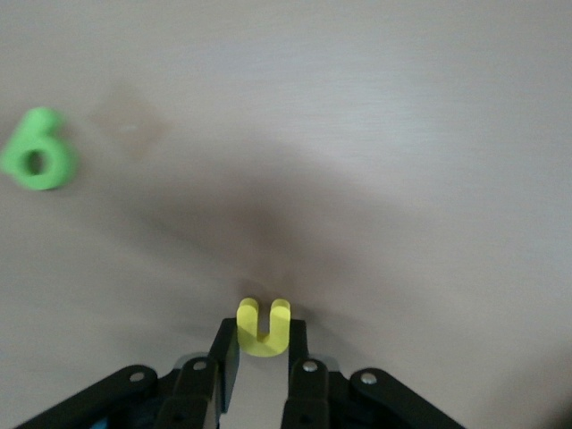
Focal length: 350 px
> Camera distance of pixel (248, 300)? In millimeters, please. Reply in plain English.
Pixel (248, 300) sits 159 mm from the camera.
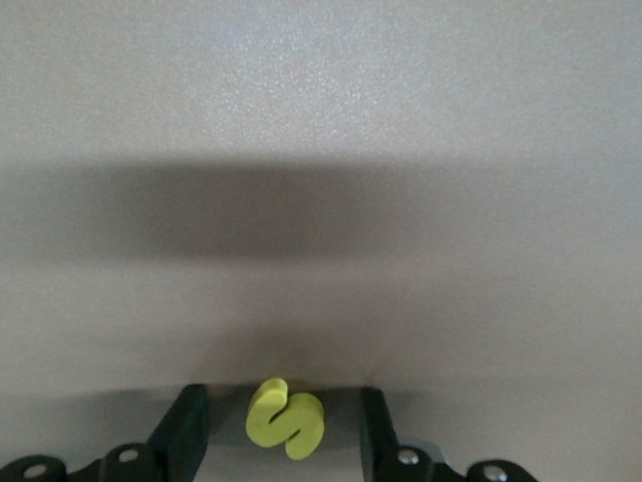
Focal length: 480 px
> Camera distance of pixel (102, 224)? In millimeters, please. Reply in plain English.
Pixel (102, 224) sits 143 mm from the camera.
